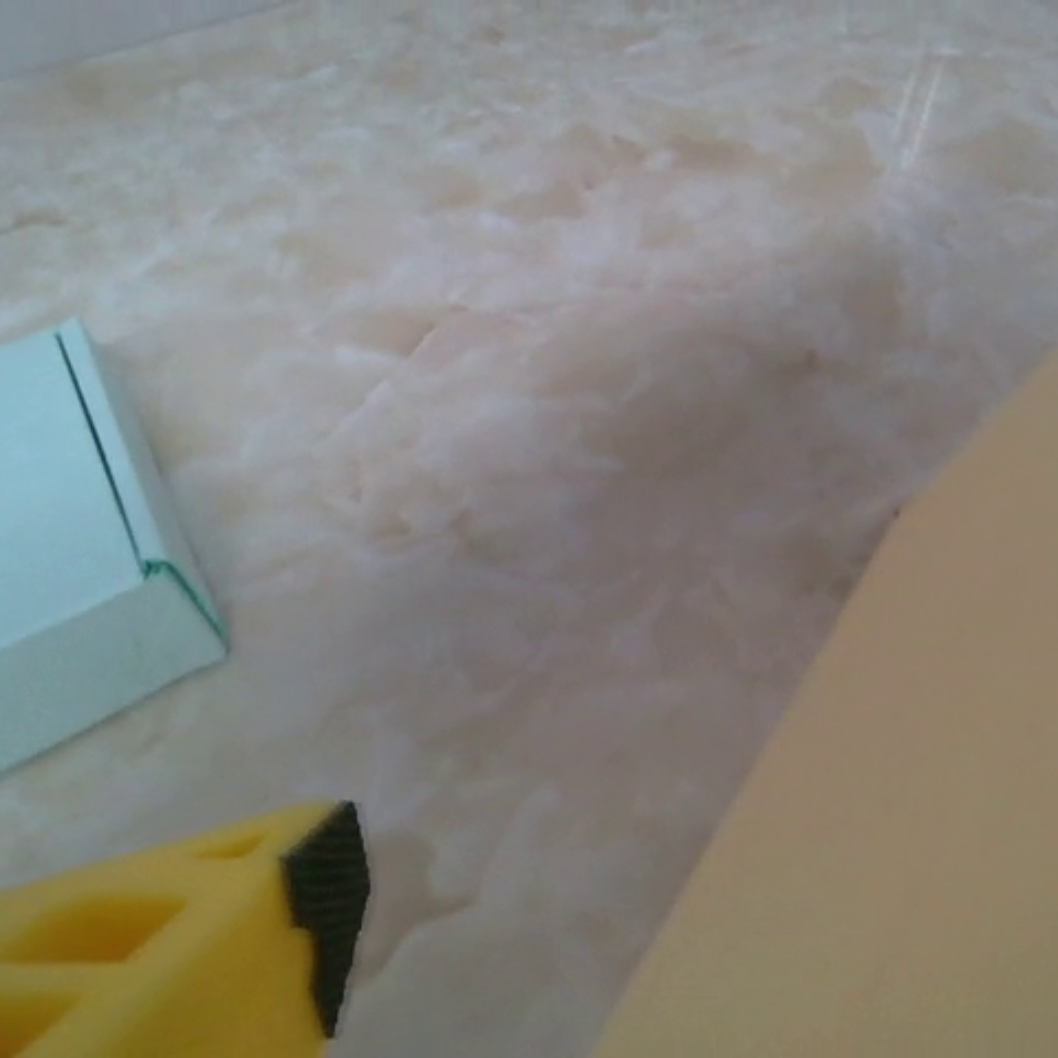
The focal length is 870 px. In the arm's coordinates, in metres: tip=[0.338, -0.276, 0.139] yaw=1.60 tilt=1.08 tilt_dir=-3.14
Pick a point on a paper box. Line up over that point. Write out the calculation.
Paper box: pixel (84, 607)
Where the gripper would land: (621, 1009)
Error right in the image ≈ -0.129 m
Error up in the image ≈ 0.076 m
Image right, in the arm's axes = (cos(yaw), sin(yaw)) = (cos(1.60), sin(1.60)) = (-0.029, 1.000)
Image up, in the arm's axes = (-sin(yaw), cos(yaw)) = (-1.000, -0.029)
Move = error right × image right + error up × image up = -0.129 × (-0.029, 1.000) + 0.076 × (-1.000, -0.029) = (-0.072, -0.131) m
New position = tip + move = (0.338, -0.276) + (-0.072, -0.131) = (0.266, -0.407) m
Distance to move = √((-0.072)² + (-0.131)²) = 0.149 m
Already lined up (within 0.02 m)? 0.149 ≥ 0.02, so no
